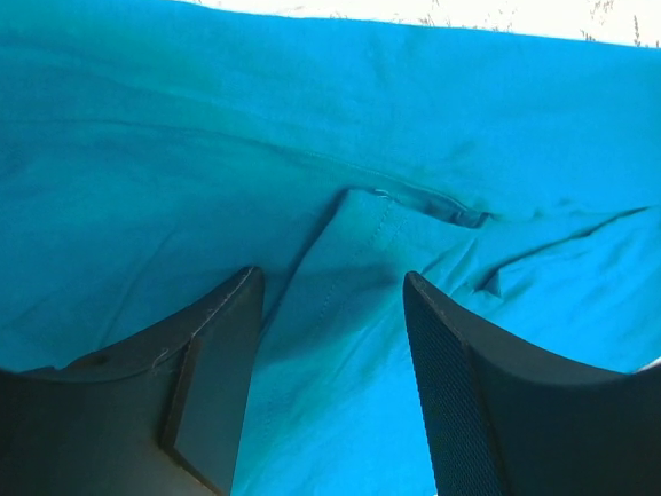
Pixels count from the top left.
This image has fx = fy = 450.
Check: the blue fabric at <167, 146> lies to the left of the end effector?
Yes.
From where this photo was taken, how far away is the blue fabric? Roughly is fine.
The camera is 13 cm from the blue fabric.
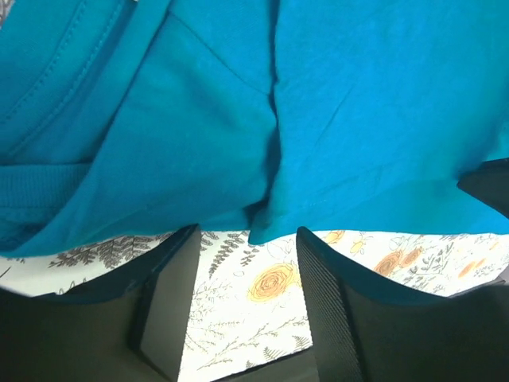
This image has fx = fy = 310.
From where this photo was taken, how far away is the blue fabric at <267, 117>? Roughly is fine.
The camera is 13 cm from the blue fabric at <267, 117>.
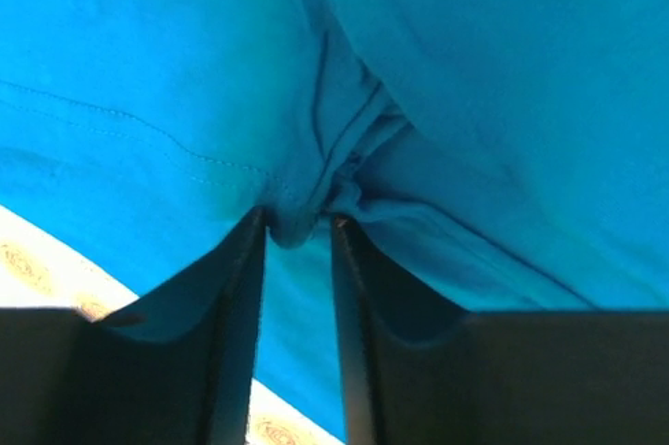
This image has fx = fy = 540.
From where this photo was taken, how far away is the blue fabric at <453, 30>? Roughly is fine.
The camera is 11 cm from the blue fabric.
